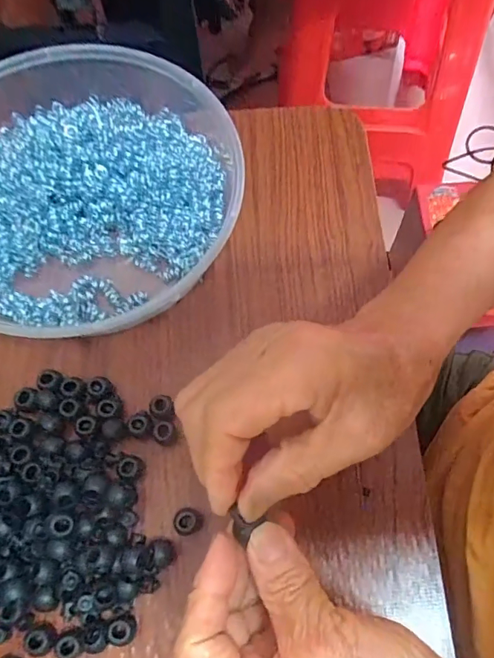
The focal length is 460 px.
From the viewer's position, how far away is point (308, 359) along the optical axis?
0.16 m

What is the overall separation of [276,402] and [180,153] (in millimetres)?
246

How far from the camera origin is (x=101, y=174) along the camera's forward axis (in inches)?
13.20

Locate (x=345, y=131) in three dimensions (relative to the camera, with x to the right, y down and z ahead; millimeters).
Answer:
(82, -153, 393)

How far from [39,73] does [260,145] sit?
0.17 m

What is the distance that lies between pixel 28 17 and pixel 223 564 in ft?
1.73

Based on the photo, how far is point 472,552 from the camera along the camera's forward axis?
0.26 m

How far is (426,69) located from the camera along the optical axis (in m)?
1.27

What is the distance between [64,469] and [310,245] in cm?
22.2

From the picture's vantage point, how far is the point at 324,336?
16.7cm

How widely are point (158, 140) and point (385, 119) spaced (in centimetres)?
62.2

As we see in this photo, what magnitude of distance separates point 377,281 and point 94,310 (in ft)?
0.64

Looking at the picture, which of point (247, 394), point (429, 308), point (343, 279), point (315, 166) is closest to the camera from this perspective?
point (247, 394)

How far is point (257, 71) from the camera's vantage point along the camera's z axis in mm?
1220

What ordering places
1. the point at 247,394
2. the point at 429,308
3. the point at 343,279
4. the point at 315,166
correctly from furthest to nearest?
the point at 315,166, the point at 343,279, the point at 429,308, the point at 247,394

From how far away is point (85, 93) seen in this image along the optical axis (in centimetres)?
39.4

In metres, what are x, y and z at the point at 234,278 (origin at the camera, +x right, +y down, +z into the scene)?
(-0.007, -0.032, 0.334)

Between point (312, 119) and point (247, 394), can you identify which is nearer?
point (247, 394)

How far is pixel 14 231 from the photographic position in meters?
0.34

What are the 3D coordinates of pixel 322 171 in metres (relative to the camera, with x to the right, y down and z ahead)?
(0.062, -0.119, 0.381)

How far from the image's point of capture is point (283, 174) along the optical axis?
1.237 feet

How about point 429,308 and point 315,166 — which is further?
point 315,166
